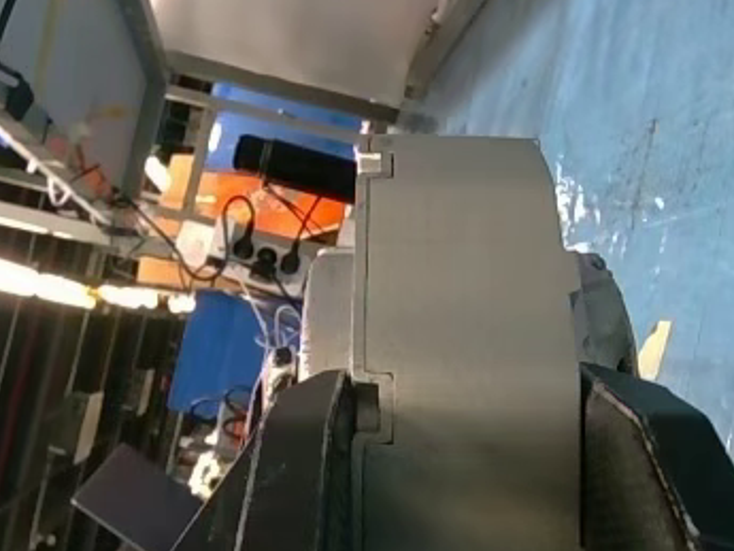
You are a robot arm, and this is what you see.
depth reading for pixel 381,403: 88 mm
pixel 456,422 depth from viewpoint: 87 mm
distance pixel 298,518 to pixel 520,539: 31 mm
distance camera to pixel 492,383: 88 mm
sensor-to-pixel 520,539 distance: 89 mm
